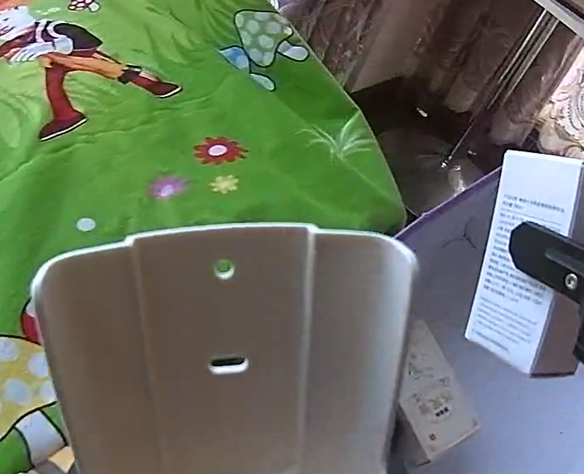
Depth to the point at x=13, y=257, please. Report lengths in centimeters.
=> About 23.8 cm
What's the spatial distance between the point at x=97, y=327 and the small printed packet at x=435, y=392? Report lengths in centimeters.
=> About 30.8 cm
